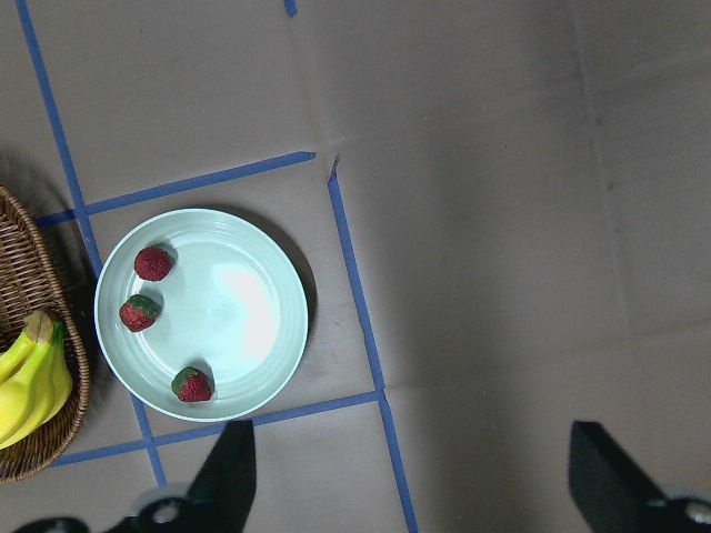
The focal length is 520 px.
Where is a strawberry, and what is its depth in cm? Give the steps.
Position in the image: (191, 385)
Edges: (171, 384), (209, 384)
Size in the image = 209 − 171 = 38 px
Actual size ≈ 3.4 cm
Distance from the camera = focal length × actual size / size in the image = 520 × 3.4 / 38 = 46.5 cm
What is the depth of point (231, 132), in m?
0.461
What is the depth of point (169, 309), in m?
0.485
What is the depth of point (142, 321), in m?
0.467
